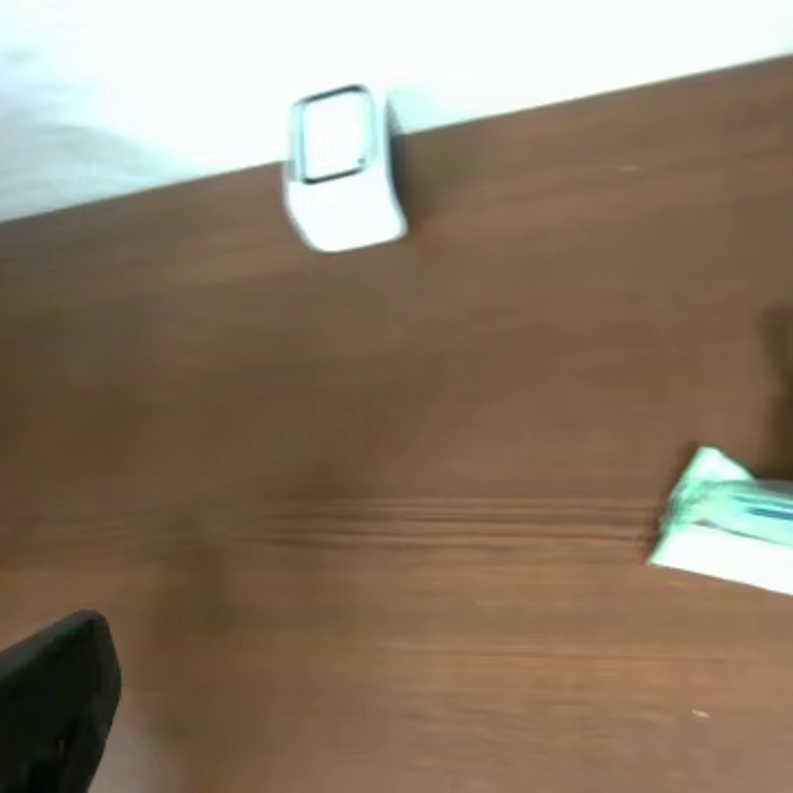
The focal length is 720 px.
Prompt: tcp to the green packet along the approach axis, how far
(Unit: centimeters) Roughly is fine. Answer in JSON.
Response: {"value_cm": 26}

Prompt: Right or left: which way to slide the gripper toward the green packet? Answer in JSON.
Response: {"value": "right"}

